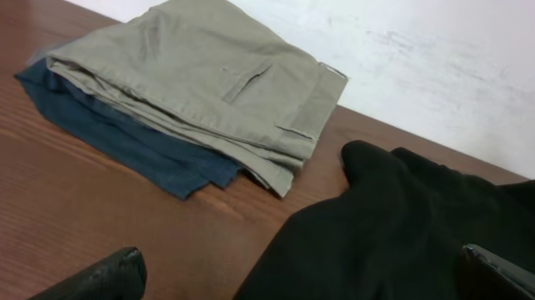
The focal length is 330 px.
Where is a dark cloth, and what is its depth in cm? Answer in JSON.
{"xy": [179, 164], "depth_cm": 31.9}
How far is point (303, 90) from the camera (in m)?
0.430
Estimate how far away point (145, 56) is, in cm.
36.3
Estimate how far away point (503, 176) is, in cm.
59.0
